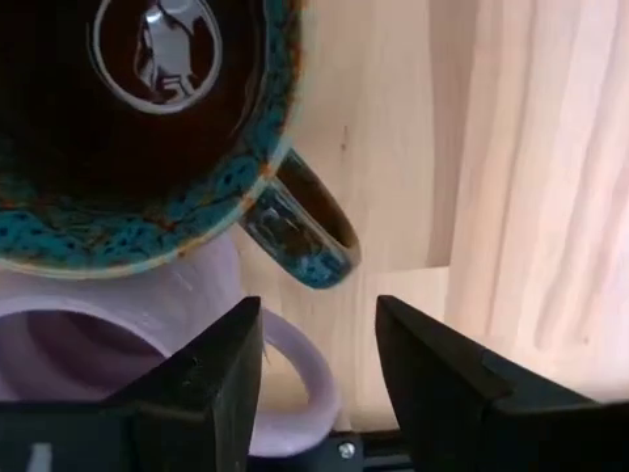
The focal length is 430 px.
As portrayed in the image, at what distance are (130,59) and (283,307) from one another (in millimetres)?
139

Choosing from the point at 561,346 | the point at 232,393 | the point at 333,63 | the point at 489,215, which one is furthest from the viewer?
the point at 561,346

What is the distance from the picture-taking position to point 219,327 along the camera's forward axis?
84mm

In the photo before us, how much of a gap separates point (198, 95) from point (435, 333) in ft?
0.45

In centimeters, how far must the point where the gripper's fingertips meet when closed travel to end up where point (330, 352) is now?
14.3

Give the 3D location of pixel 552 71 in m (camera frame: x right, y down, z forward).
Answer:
(0.108, -0.075, 0.201)

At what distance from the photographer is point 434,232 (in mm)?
224

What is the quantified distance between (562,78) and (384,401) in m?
0.20

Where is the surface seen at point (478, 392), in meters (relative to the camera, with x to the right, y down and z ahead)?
(0.024, 0.023, 0.063)

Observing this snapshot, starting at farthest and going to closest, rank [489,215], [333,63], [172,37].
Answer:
1. [489,215]
2. [333,63]
3. [172,37]

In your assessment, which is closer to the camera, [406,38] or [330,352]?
[406,38]

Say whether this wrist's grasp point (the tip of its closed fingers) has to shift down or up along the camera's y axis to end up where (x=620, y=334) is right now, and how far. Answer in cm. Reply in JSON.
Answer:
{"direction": "down", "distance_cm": 4.1}

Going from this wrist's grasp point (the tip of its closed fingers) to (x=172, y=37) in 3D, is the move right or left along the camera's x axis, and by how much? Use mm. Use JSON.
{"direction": "left", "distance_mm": 59}

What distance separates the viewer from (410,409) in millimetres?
85

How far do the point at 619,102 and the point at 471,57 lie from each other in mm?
79

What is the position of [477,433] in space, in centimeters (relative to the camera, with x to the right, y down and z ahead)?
(2.4, 2.9, 6.3)

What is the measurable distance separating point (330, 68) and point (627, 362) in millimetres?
260

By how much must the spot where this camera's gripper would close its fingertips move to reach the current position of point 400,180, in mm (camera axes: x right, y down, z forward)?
(39, -46, 101)

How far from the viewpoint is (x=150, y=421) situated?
36mm

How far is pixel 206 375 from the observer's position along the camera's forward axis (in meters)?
0.06

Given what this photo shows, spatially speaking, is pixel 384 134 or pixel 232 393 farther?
pixel 384 134

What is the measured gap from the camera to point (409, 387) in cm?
8.6

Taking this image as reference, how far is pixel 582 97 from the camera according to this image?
208 millimetres

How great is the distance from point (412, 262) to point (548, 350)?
0.366ft

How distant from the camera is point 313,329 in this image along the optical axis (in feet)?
0.78

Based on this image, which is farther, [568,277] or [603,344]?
[603,344]

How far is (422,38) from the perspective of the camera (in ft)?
0.62
